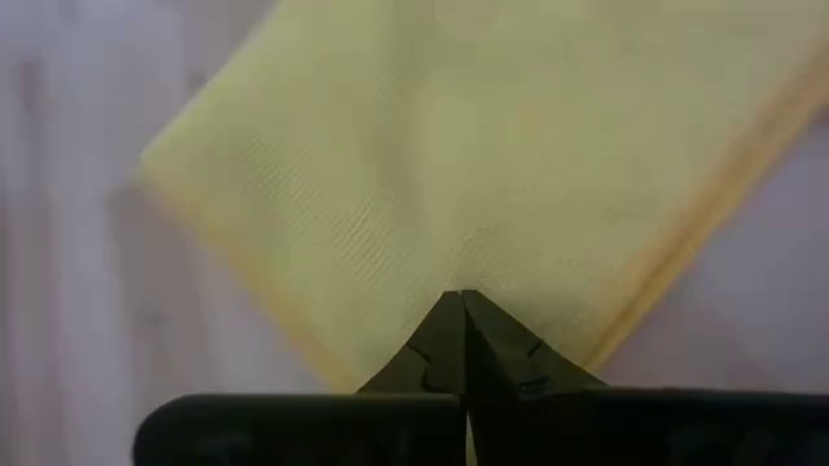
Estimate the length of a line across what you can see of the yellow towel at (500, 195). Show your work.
Actual size ≈ 17.3 cm
Edge pixels: (163, 195), (742, 195)
Size in the image = 742 − 163 = 579 px
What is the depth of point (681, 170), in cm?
9.8
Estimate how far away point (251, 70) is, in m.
0.146
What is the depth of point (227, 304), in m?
0.135
